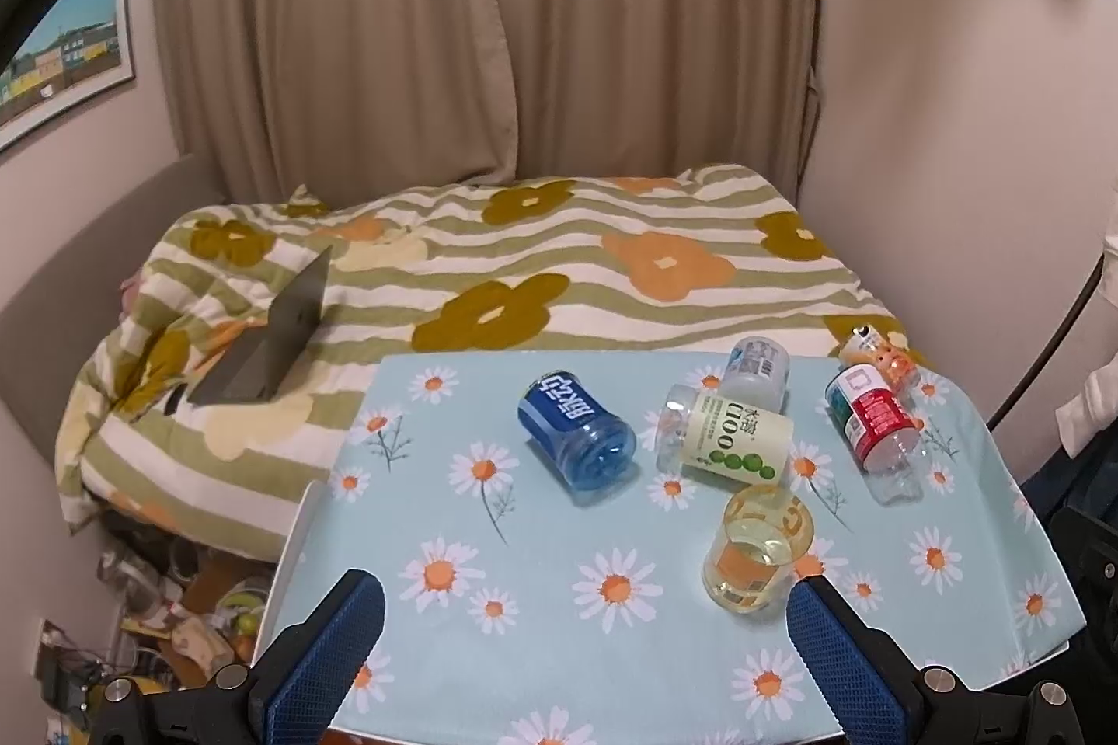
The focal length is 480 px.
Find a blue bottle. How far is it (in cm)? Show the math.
Position in the image: (575, 430)
Endpoints: (542, 377), (616, 485)
Size in pixels = sqrt((616 - 542)^2 + (485 - 377)^2) = 131 px
Physical size: about 10.8 cm
Distance = focal length * physical size / size in pixels = 480 * 10.8 / 131 = 39.6 cm
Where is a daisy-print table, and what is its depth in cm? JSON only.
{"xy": [552, 586], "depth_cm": 34.0}
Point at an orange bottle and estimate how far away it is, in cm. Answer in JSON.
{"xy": [879, 356], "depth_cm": 44.0}
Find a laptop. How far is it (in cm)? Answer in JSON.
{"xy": [268, 345], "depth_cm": 67.5}
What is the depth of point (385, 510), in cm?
38.2
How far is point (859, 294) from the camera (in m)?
0.891
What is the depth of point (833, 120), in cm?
108.2
